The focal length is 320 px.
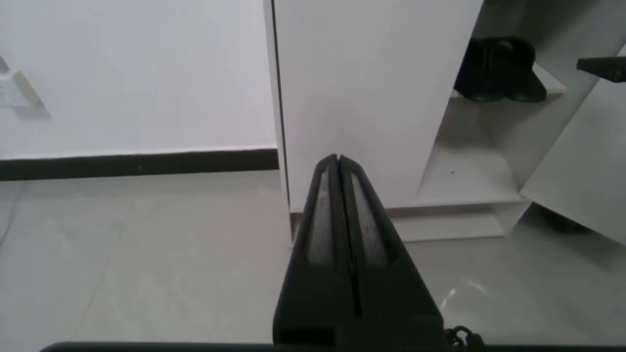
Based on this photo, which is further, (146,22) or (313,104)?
(146,22)

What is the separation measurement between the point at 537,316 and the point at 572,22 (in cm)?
47.7

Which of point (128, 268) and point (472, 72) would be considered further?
point (128, 268)

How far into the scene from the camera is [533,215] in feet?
2.25

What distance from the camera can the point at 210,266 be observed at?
601 mm

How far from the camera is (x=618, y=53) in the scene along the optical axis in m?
0.38

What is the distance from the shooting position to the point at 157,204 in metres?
0.69

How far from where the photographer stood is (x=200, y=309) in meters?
0.55

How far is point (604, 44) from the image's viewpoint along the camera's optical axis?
0.40m

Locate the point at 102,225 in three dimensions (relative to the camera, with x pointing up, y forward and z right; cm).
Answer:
(-9.5, 65.8, -43.4)

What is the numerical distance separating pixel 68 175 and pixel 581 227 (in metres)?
1.12

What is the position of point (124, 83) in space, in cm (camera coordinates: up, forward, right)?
(18.2, 59.9, -35.3)

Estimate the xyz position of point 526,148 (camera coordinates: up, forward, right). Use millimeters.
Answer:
(54, 537, 367)

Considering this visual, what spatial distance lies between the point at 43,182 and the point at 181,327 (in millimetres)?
504

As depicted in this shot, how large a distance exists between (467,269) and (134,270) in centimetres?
63.3

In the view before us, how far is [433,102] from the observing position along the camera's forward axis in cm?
40.4

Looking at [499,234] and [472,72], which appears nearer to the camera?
[472,72]

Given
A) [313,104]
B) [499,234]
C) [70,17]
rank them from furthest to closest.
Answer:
[499,234], [70,17], [313,104]

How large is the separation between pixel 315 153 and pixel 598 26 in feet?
1.32

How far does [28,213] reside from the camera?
2.215ft

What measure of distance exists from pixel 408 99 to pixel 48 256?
713 mm

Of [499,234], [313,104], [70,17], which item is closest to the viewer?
[313,104]

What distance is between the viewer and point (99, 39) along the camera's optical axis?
1.788 ft
